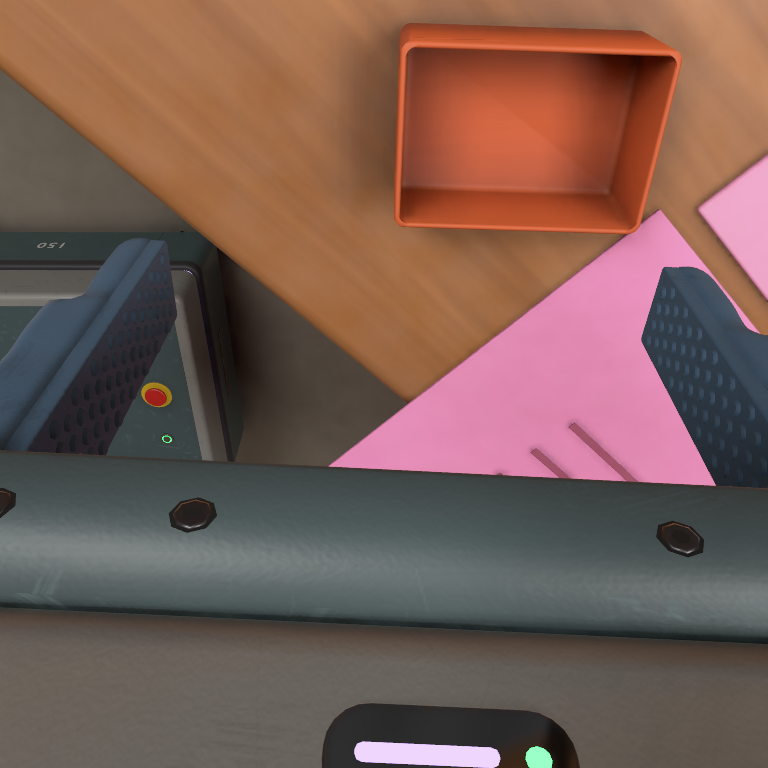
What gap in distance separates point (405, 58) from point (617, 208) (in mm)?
149

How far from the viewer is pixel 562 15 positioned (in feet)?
1.18

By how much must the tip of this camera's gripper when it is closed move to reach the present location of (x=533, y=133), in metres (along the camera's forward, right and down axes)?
(0.229, 0.077, -0.119)

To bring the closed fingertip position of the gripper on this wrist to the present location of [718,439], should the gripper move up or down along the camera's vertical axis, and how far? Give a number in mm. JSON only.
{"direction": "down", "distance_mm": 32}

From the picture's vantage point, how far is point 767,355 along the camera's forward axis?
126mm

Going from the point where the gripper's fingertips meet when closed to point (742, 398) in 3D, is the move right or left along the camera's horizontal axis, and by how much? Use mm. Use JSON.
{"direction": "right", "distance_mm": 55}

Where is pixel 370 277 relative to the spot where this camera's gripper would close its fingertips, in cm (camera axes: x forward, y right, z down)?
(28.5, -1.5, -4.7)

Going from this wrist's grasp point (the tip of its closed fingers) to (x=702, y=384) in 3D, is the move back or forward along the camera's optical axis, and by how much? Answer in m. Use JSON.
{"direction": "back", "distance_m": 0.028}

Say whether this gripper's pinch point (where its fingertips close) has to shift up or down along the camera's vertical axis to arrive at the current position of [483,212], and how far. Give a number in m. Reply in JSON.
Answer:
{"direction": "up", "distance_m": 0.072}

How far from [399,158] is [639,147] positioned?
5.01 inches

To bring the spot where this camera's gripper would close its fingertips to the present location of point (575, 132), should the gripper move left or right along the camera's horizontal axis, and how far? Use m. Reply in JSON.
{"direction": "right", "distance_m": 0.101}

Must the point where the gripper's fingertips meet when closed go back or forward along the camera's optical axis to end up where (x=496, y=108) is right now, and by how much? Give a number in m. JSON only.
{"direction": "forward", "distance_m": 0.221}

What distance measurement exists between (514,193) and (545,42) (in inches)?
3.79

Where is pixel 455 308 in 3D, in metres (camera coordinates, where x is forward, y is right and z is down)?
(0.460, 0.047, -0.050)

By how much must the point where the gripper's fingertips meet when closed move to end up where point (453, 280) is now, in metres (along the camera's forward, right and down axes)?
(0.285, 0.038, -0.045)

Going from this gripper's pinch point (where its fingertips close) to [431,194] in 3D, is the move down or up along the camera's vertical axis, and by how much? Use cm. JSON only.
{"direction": "up", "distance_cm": 8.8}

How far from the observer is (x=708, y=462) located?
5.09 inches

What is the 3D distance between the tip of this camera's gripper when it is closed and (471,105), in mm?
260

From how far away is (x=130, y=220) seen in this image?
120.8 cm

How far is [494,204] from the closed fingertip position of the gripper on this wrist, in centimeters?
25.0
